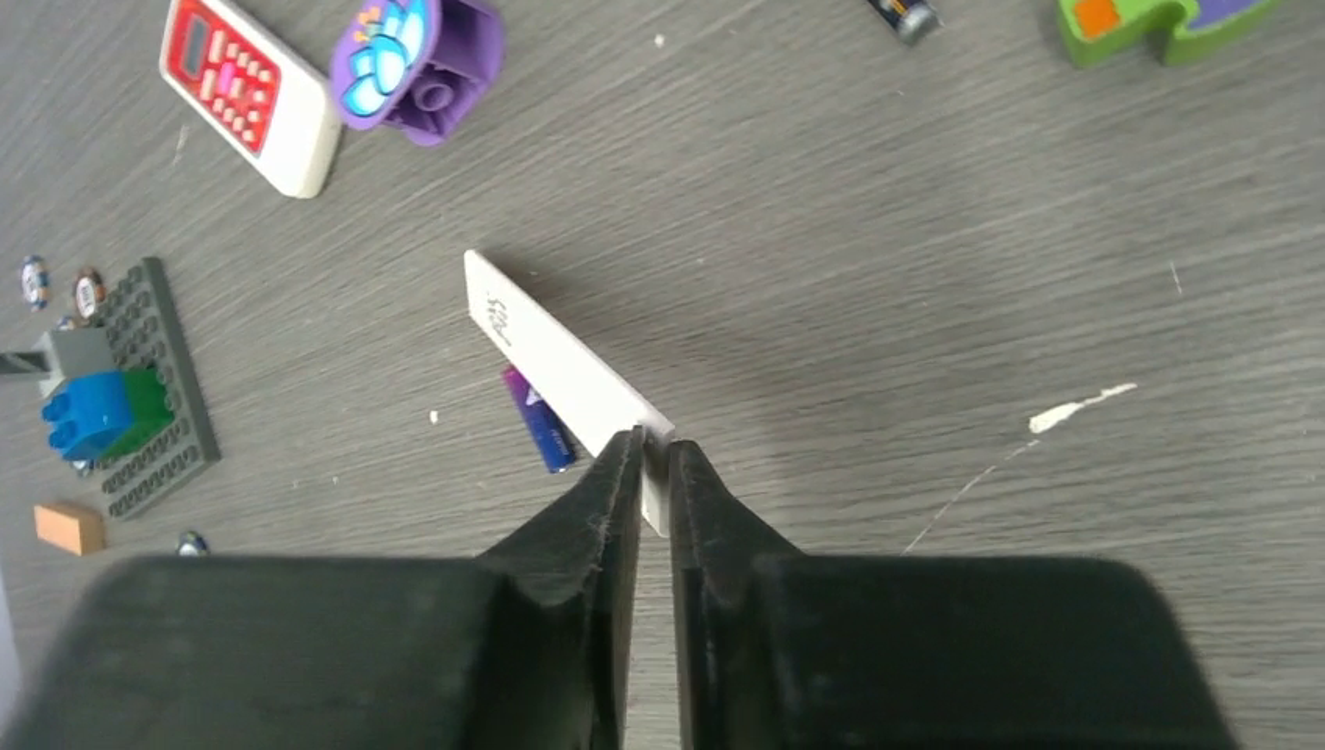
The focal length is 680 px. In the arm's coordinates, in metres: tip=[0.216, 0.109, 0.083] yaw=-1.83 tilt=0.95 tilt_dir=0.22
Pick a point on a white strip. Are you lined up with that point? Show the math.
White strip: pixel (600, 407)
Spot straight below the gripper: (779, 418)
Error right in the picture ≈ -0.024 m
Error up in the picture ≈ 0.007 m
Picture right, in the arm's axes = (cos(yaw), sin(yaw)) = (cos(-1.83), sin(-1.83)) = (-0.256, -0.967)
Picture up, in the arm's axes = (-sin(yaw), cos(yaw)) = (0.967, -0.256)
Move = error right · picture right + error up · picture up = -0.024 · (-0.256, -0.967) + 0.007 · (0.967, -0.256) = (0.013, 0.021) m
Goal = tip + move = (0.216, 0.109) + (0.013, 0.021) = (0.229, 0.130) m
Distance to move = √(0.013² + 0.021²) = 0.025 m
Lined up (within 0.02 m)? 0.025 ≥ 0.02, so no
